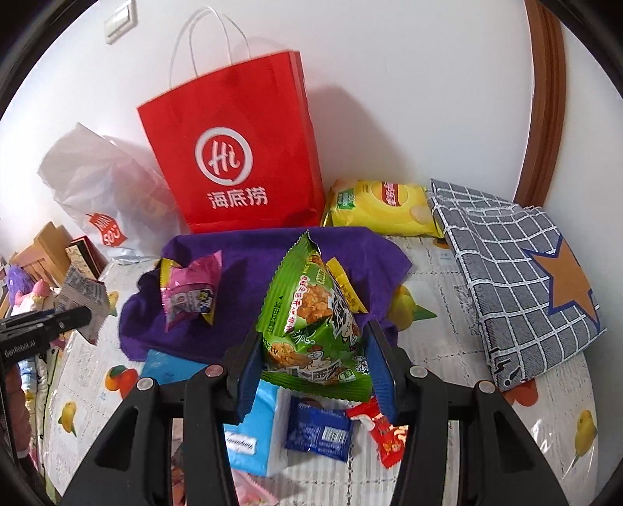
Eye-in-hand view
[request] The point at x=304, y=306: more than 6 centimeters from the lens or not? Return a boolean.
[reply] True
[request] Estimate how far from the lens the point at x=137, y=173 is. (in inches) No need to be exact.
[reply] 12 inches.
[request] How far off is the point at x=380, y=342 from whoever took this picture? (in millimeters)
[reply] 91 millimeters.
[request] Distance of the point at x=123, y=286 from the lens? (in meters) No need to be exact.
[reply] 0.36 meters.
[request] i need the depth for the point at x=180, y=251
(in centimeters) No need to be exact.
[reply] 36 centimeters.
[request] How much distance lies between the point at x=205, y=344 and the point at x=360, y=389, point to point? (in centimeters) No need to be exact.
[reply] 21 centimeters.
